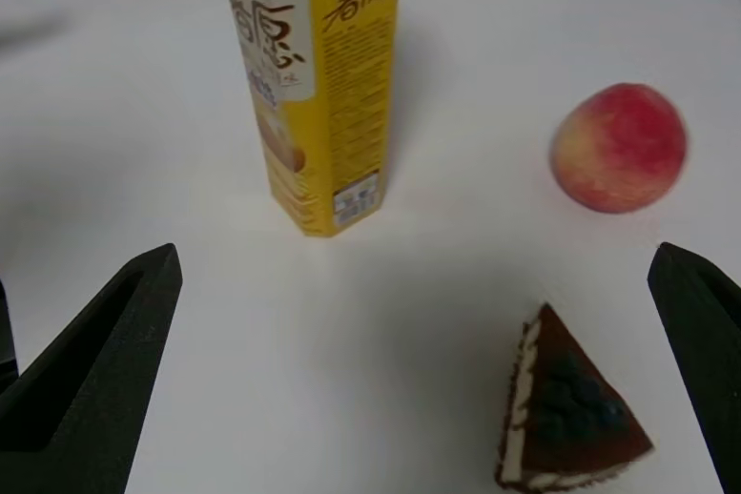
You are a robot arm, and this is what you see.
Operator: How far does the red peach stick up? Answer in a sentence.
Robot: Its top is 76 millimetres up.
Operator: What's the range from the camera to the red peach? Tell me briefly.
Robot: About 375 millimetres.
